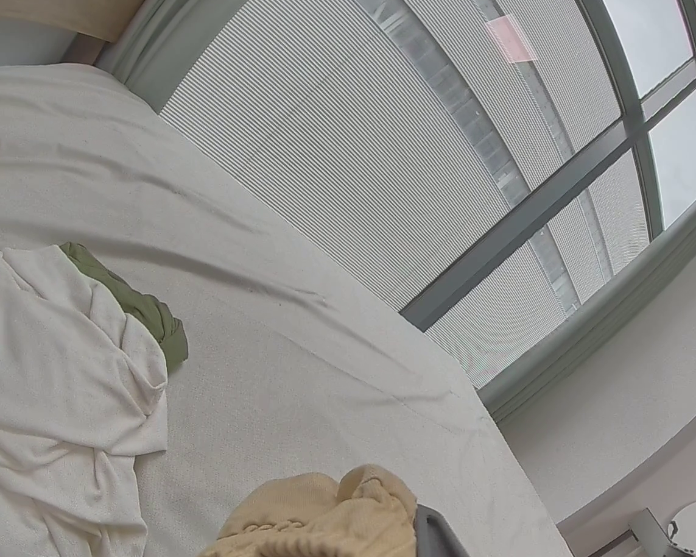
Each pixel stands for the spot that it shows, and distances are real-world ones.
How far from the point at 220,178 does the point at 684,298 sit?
2567 millimetres

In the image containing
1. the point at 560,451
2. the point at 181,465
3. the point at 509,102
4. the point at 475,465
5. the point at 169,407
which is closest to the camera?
the point at 181,465

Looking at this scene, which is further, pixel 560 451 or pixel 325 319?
pixel 560 451

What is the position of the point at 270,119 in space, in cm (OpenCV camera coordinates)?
(-26.9, -54.3, 105.5)

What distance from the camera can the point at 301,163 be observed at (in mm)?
1142

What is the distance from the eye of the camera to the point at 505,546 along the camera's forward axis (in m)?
0.423

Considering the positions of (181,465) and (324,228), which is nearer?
(181,465)

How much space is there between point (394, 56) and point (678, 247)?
1967 millimetres

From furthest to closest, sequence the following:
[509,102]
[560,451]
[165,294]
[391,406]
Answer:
[560,451], [509,102], [391,406], [165,294]

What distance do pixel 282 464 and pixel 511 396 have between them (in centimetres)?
179.6

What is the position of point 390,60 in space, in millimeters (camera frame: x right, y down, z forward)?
(122, -782, 1038)

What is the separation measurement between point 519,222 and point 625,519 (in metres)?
2.180

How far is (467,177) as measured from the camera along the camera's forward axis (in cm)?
129.2

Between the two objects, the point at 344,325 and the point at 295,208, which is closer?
the point at 344,325

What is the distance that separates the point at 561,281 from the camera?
5.000ft

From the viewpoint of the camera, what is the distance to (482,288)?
4.757 feet

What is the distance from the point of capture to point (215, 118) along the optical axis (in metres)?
1.006

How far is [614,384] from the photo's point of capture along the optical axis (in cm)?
142.9

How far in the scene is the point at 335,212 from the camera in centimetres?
125.2

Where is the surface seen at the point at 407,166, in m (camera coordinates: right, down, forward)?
(0.222, -0.446, 1.229)

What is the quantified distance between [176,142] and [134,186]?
1.281 feet

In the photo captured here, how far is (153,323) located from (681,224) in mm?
2465

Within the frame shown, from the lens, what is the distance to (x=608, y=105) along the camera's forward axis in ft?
3.984
